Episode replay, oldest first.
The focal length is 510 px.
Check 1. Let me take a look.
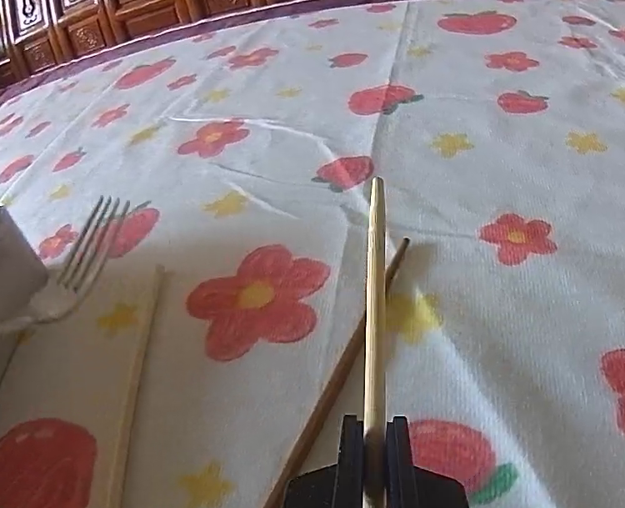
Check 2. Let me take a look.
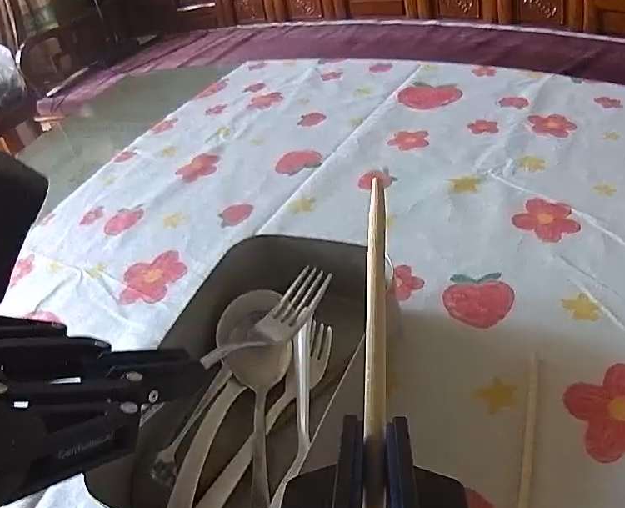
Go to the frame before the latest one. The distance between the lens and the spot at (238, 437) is 18.2 cm.
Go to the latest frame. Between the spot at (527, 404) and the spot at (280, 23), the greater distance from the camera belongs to the spot at (280, 23).
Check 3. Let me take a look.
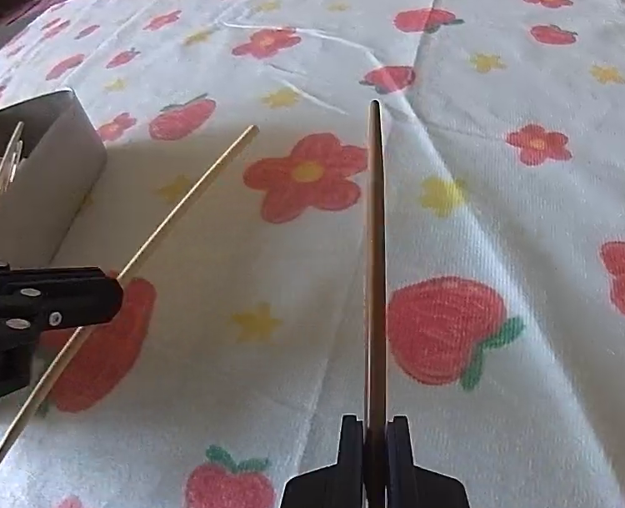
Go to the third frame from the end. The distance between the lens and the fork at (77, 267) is 29.7 cm.
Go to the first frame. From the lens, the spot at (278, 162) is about 32.4 cm away.
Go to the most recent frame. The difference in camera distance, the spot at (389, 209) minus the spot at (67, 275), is 5.6 cm.
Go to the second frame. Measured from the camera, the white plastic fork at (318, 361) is 31.0 cm away.
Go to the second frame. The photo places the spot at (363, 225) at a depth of 43.0 cm.
